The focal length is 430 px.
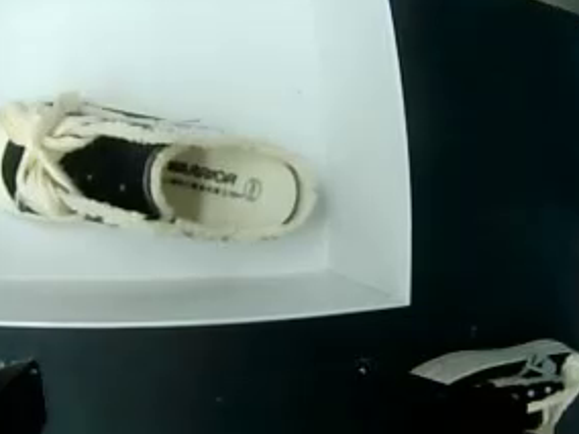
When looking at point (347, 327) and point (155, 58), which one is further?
point (347, 327)

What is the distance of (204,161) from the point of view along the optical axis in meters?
0.311

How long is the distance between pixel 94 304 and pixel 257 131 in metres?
0.190

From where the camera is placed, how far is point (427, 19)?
38.5 centimetres

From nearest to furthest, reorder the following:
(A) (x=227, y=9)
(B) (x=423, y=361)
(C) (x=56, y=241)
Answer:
(C) (x=56, y=241)
(A) (x=227, y=9)
(B) (x=423, y=361)

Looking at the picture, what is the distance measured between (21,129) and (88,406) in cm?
23.7

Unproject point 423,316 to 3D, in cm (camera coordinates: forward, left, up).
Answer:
(38.2, -12.7, -9.0)

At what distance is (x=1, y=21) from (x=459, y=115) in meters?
0.438

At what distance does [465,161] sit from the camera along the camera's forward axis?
0.392m

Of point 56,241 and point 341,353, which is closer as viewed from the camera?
point 56,241

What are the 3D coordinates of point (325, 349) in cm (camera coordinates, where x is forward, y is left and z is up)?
(36.0, -3.4, -11.3)

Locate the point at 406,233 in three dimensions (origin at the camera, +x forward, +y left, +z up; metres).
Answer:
(0.225, -0.063, -0.008)

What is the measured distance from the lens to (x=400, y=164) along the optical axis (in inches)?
8.93

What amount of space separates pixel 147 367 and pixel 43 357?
9.1 cm

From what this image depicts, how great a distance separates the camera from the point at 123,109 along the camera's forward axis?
32.0cm

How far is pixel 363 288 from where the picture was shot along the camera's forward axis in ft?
0.885

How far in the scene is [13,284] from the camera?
283mm

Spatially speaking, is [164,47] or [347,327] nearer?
[164,47]

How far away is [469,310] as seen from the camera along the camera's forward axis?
15.52 inches

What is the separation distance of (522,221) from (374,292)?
255mm

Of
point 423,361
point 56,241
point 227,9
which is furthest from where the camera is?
point 423,361

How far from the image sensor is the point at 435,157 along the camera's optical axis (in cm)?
38.4

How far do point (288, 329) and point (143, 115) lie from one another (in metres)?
0.212
